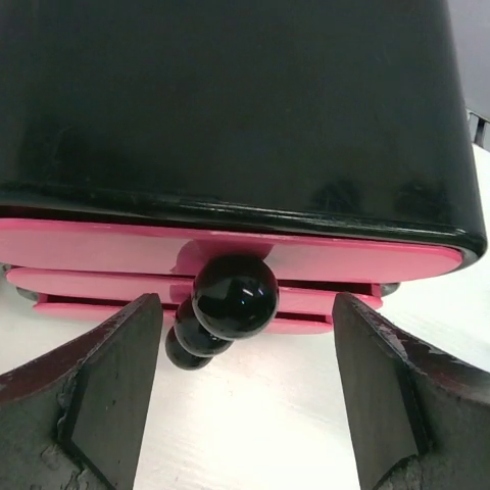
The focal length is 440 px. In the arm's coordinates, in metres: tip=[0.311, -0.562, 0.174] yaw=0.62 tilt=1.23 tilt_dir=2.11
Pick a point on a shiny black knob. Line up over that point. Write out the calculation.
Shiny black knob: at (234, 301)
Going straight down, the gripper lands at: (246, 301)
Gap right in the picture ≈ -0.006 m
Gap up in the picture ≈ -0.001 m
Picture right, in the arm's axes = (cos(yaw), sin(yaw)) = (cos(0.62), sin(0.62)) = (0.814, 0.581)
Picture up, in the arm's axes = (-sin(yaw), cos(yaw)) = (-0.581, 0.814)
Move = gap right × picture right + gap up × picture up = -0.006 × (0.814, 0.581) + (-0.001) × (-0.581, 0.814) = (-0.004, -0.004) m
New position = tip + move = (0.311, -0.562) + (-0.004, -0.004) = (0.307, -0.566) m
Length of the move = √((-0.004)² + (-0.004)²) = 0.006 m
Lined up to begin with (within 0.02 m)? 0.006 < 0.02, so yes
